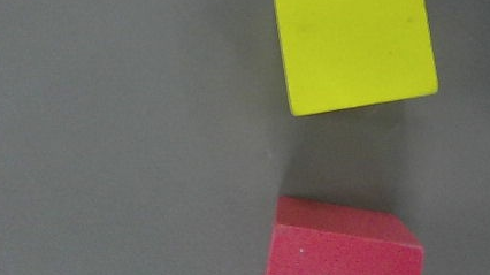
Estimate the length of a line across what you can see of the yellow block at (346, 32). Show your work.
True size ≈ 4.9 cm
Opposite edges: (281, 43), (427, 20)
Size in the image = √((427 - 281)² + (43 - 20)²) = 148 px
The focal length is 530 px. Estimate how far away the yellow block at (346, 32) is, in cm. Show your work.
Distance from the camera = focal length · true size / size in the image = 530 · 4.9 / 148 = 17.5 cm
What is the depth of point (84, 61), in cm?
22.4
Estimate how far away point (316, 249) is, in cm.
17.7
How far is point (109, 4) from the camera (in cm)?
22.5
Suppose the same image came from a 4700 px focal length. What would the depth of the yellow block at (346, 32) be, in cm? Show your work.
Distance from the camera = focal length · true size / size in the image = 4700 · 4.9 / 148 = 155.6 cm
